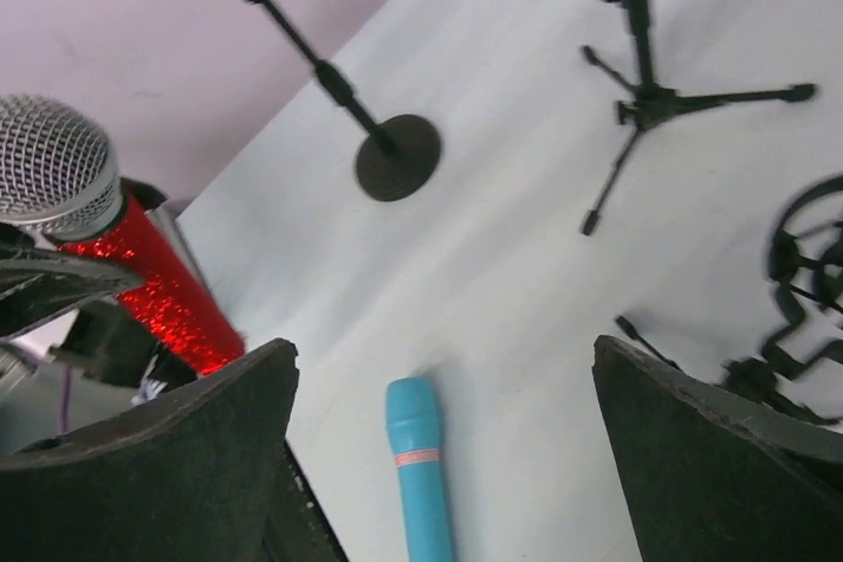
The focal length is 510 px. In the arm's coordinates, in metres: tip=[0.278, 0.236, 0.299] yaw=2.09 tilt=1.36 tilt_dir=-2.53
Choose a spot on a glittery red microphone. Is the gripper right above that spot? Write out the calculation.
Glittery red microphone: pixel (33, 153)
Where the gripper would land: (602, 461)
Offset right in the image ≈ -0.132 m
Offset up in the image ≈ 0.071 m
Image right, in the arm's axes = (cos(yaw), sin(yaw)) = (cos(2.09), sin(2.09)) = (-0.496, 0.868)
Image up, in the arm's axes = (-sin(yaw), cos(yaw)) = (-0.868, -0.496)
Move = offset right · image right + offset up · image up = -0.132 · (-0.496, 0.868) + 0.071 · (-0.868, -0.496) = (0.004, -0.150) m
Goal = tip + move = (0.278, 0.236) + (0.004, -0.150) = (0.282, 0.086) m
Distance to move = √(0.004² + (-0.150)²) = 0.150 m
Lined up (within 0.02 m)? 0.150 ≥ 0.02, so no
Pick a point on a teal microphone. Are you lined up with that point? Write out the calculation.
Teal microphone: pixel (412, 405)
Where the gripper would land: (602, 461)
Offset right in the image ≈ -0.141 m
Offset up in the image ≈ 0.048 m
Image right, in the arm's axes = (cos(yaw), sin(yaw)) = (cos(2.09), sin(2.09)) = (-0.496, 0.868)
Image up, in the arm's axes = (-sin(yaw), cos(yaw)) = (-0.868, -0.496)
Move = offset right · image right + offset up · image up = -0.141 · (-0.496, 0.868) + 0.048 · (-0.868, -0.496) = (0.028, -0.146) m
Goal = tip + move = (0.278, 0.236) + (0.028, -0.146) = (0.306, 0.090) m
Distance to move = √(0.028² + (-0.146)²) = 0.149 m
Lined up (within 0.02 m)? 0.149 ≥ 0.02, so no
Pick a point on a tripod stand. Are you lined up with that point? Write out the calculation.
Tripod stand: pixel (656, 105)
Where the gripper would land: (602, 461)
Offset right in the image ≈ 0.091 m
Offset up in the image ≈ 0.275 m
Image right, in the arm's axes = (cos(yaw), sin(yaw)) = (cos(2.09), sin(2.09)) = (-0.496, 0.868)
Image up, in the arm's axes = (-sin(yaw), cos(yaw)) = (-0.868, -0.496)
Move = offset right · image right + offset up · image up = 0.091 · (-0.496, 0.868) + 0.275 · (-0.868, -0.496) = (-0.284, -0.057) m
Goal = tip + move = (0.278, 0.236) + (-0.284, -0.057) = (-0.006, 0.179) m
Distance to move = √((-0.284)² + (-0.057)²) = 0.290 m
Lined up (within 0.02 m)? 0.290 ≥ 0.02, so no
